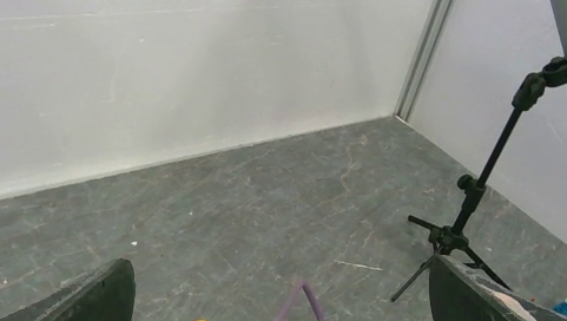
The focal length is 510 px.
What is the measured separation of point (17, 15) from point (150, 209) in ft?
0.961

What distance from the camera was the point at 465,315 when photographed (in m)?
0.116

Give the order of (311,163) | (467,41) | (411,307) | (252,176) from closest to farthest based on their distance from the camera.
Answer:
(411,307)
(252,176)
(311,163)
(467,41)

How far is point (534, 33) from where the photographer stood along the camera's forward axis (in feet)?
2.853

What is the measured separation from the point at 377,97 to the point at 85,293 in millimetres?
1002

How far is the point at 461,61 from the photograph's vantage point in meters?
0.997

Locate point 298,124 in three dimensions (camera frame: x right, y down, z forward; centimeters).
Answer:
(2.9, -6.6, 97.6)

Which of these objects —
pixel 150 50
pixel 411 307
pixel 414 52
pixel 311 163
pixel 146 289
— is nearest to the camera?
pixel 146 289

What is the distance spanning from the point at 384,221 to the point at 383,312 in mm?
186

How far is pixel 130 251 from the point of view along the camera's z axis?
25.82 inches

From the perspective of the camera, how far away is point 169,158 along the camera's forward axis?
834 mm

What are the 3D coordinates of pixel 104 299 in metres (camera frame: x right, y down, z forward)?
(-0.044, 0.034, 0.122)

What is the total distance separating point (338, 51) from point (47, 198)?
1.794 feet

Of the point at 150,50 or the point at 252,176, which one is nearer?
the point at 150,50

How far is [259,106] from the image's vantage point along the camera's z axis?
905 mm

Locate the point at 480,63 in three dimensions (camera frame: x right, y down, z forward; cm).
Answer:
(36.7, -18.0, 96.4)

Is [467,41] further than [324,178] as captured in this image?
Yes

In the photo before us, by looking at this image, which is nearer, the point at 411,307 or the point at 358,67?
the point at 411,307

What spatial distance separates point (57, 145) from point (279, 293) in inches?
14.98

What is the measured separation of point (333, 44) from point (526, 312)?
0.859m

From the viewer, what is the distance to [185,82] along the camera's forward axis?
0.794 m

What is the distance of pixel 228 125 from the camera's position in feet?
2.921

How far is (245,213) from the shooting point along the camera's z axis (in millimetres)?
759
